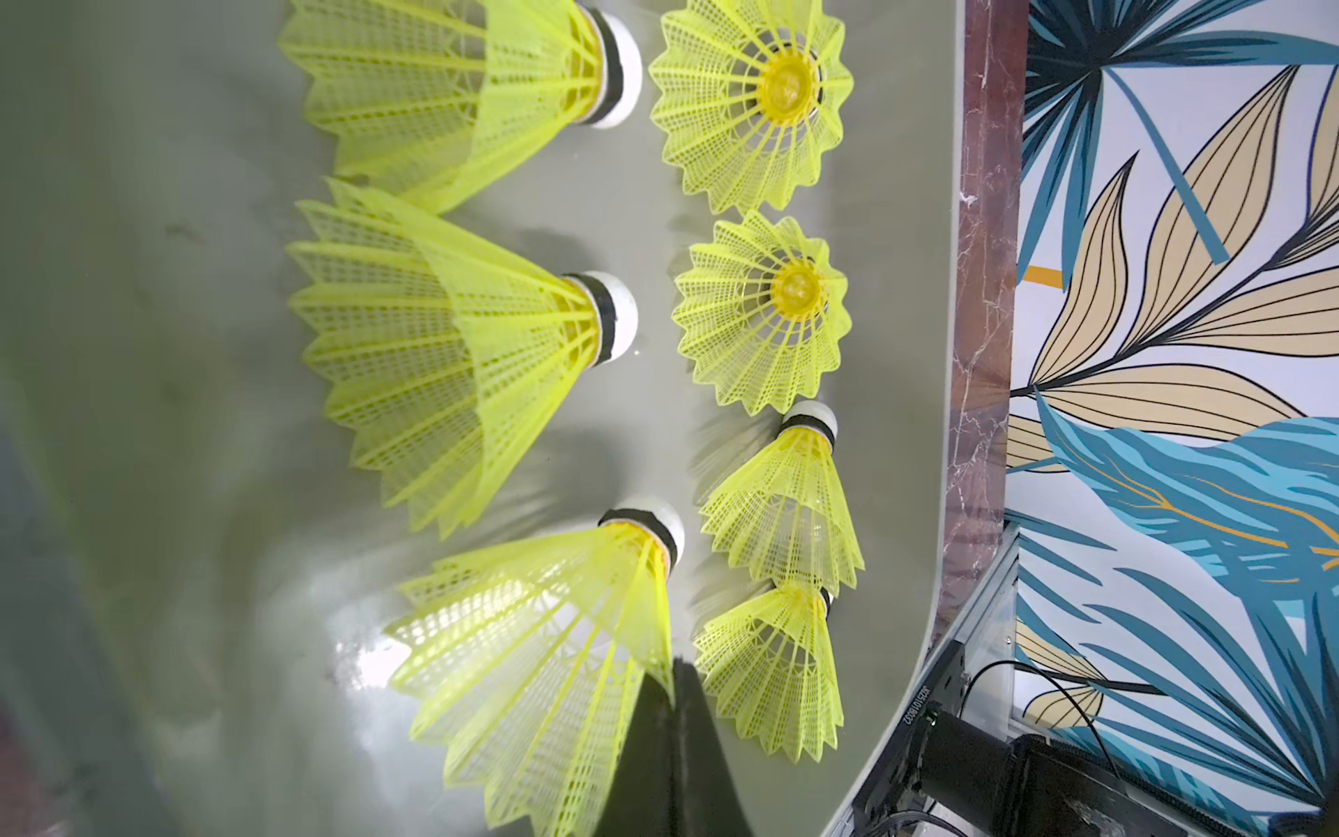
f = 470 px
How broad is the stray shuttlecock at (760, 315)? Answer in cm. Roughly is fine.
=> That'd be about 6cm.
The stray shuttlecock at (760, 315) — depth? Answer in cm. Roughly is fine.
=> 20cm.
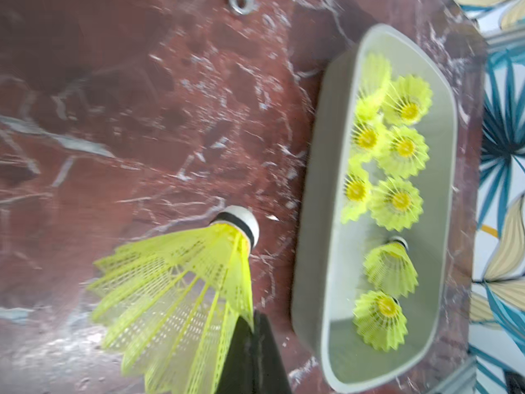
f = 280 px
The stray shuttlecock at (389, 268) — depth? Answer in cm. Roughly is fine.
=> 38cm.
